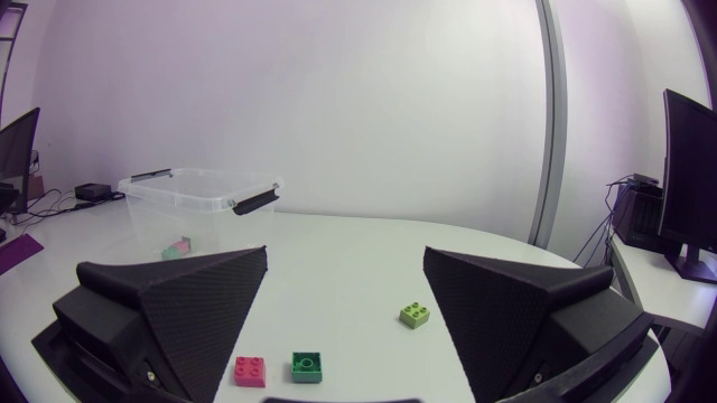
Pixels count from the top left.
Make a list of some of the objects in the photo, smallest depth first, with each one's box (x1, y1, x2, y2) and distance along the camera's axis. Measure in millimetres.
1. pink toy brick: [234, 356, 266, 387]; 199 mm
2. lime green toy brick: [291, 353, 323, 383]; 217 mm
3. clear plastic storage box: [118, 169, 283, 260]; 287 mm
4. lime green toy brick: [399, 302, 430, 329]; 313 mm

